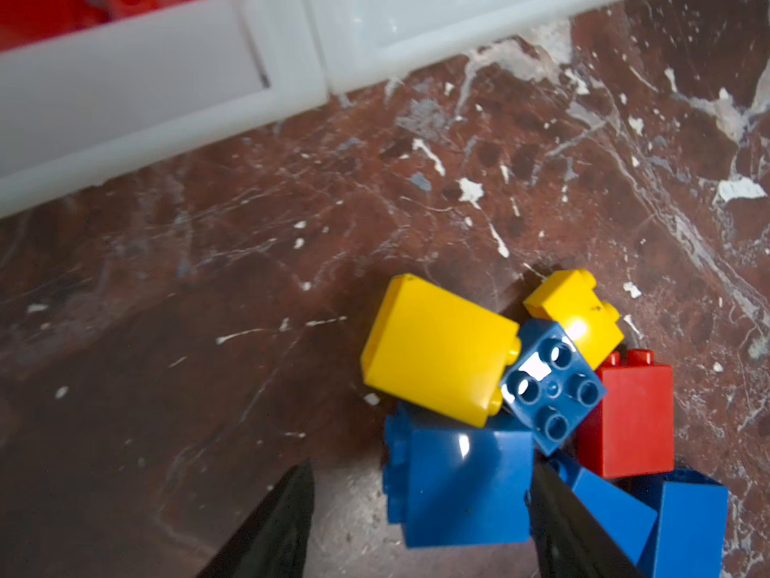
If I draw an arrow from the gripper to the red brick located at (630, 421), does it point right or left?
Answer:
right
Is it true that the small yellow brick located at (575, 309) is anywhere but the right half of the image?
Answer:
no
To pan the camera from the big yellow brick located at (437, 354) toward the small yellow brick located at (575, 309), which way should it not turn, left or right?
Answer:
left
Should someone push the red brick located at (630, 421) rightward, as the camera sees it, to bring it within the gripper's reach?
Answer:
no
To close the horizontal gap between the studs-up dark blue brick located at (549, 385) and the gripper by moving only the gripper, should it be shifted left or right?
Answer:
right
From the camera's own point of view, is the studs-up dark blue brick located at (549, 385) toward its right or left?
Answer:
right
